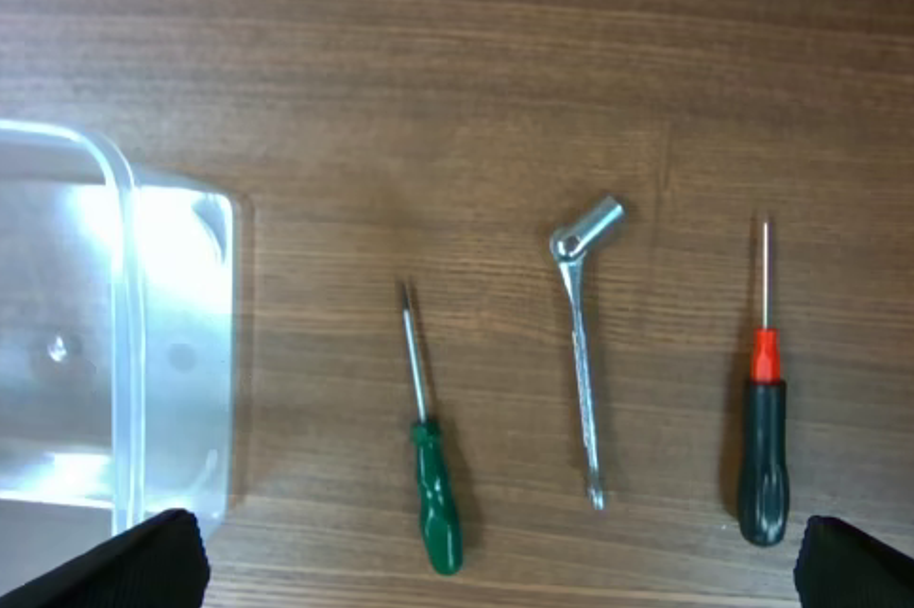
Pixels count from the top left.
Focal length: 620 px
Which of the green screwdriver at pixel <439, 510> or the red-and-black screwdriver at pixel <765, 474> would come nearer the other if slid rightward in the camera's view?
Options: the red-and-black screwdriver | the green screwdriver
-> the green screwdriver
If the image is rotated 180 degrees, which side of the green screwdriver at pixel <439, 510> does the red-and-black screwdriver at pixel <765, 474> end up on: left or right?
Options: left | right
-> left
